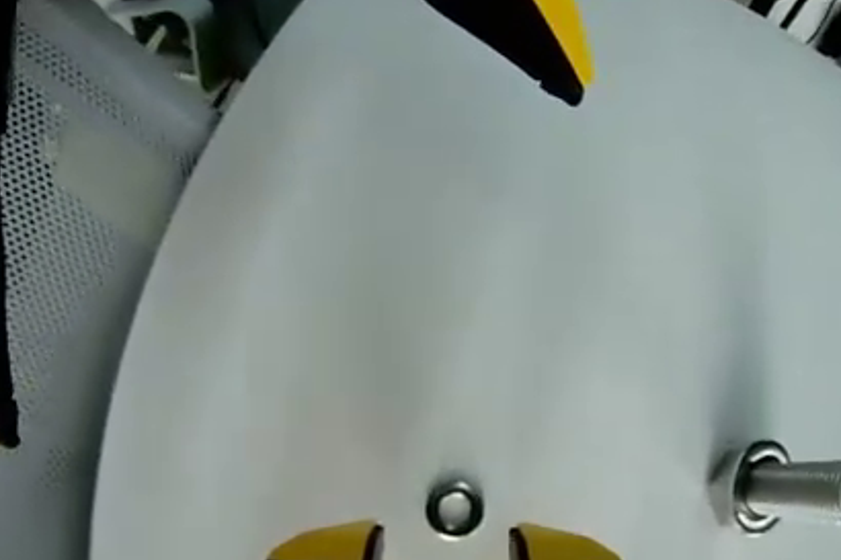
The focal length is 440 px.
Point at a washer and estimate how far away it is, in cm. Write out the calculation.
Pixel: (456, 507)
Opposite edges: (425, 506), (483, 506)
Size in the image = 483 - 425 = 58 px
True size ~ 1.9 cm
Depth = focal length * true size / size in the image = 440 * 1.9 / 58 = 14.4 cm
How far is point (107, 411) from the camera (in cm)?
15.1
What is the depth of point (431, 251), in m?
0.16
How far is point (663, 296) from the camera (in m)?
0.15
